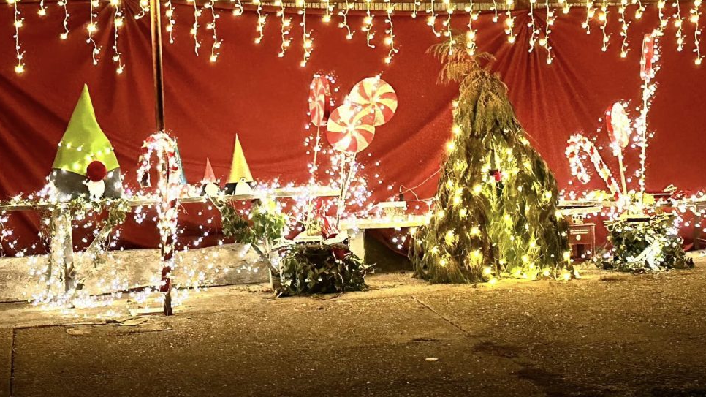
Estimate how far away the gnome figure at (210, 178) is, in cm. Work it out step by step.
Edge pixels: (209, 159), (211, 197)
True span ~ 35.4 cm
Span in pixels = sqrt((211 - 209)**2 + (197 - 159)**2) = 38 px
Focal length ~ 970 px
Distance from the camera = focal length * true span / span in pixels = 970 * 35.4 / 38 = 903.6 cm
